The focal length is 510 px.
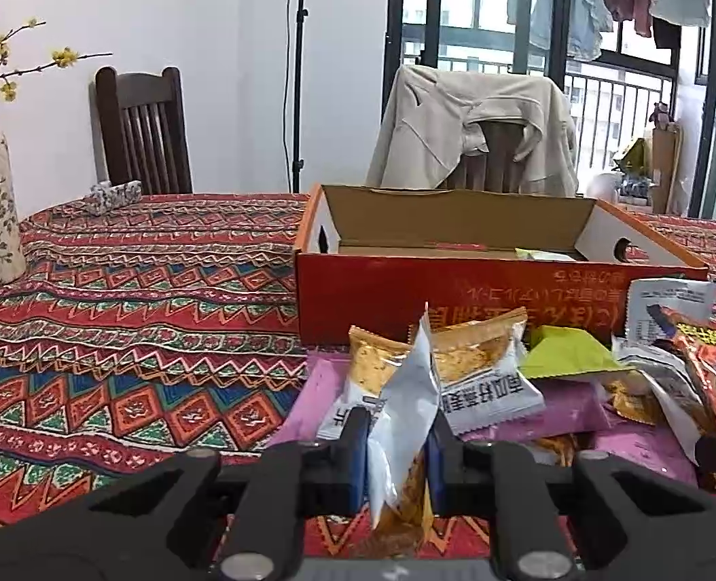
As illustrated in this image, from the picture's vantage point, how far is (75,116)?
76.6 cm

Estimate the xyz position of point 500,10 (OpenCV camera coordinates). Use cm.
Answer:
(61.7, -126.4, 197.3)

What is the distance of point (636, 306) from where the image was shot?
1.137ft

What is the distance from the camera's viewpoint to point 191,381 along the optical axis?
1.042ft

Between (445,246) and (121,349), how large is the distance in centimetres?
36.2

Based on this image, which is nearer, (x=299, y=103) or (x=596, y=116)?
(x=299, y=103)

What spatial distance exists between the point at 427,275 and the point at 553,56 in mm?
2058

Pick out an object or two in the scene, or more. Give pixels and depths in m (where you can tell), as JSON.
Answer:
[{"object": "white-and-gold cracker packet", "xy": [402, 420]}, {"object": "red patterned cloth", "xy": [96, 330], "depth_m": 0.372}, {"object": "open red cardboard box", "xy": [469, 284], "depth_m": 0.341}]

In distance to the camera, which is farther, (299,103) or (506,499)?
(299,103)

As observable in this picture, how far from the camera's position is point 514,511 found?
7.2 centimetres

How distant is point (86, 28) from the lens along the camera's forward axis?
74.9 centimetres

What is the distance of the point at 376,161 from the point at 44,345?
1.118m

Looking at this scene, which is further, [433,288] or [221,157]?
[221,157]

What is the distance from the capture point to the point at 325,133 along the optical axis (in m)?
1.903

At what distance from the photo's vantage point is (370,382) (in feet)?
0.852

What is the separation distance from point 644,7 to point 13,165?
350.6 cm

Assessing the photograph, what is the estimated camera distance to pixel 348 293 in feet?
1.130

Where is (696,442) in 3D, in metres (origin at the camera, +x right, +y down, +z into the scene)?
(0.161, 0.074, 0.196)
